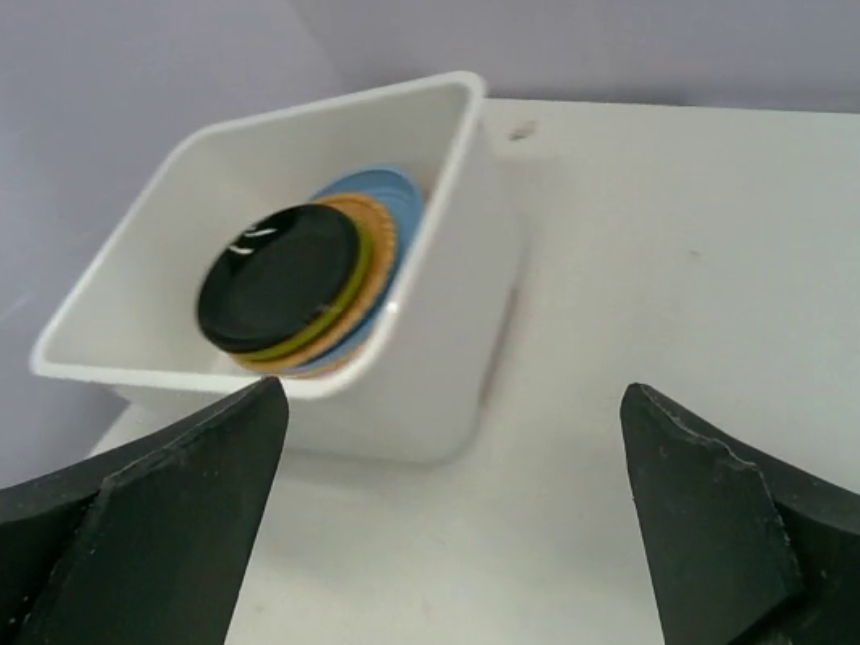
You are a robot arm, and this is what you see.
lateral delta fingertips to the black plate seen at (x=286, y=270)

Left: 15.1 centimeters.

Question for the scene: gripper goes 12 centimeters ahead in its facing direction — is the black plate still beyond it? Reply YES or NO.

YES.

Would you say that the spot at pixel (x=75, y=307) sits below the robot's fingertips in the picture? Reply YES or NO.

NO.

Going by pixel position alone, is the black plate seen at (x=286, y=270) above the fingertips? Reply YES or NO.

YES.

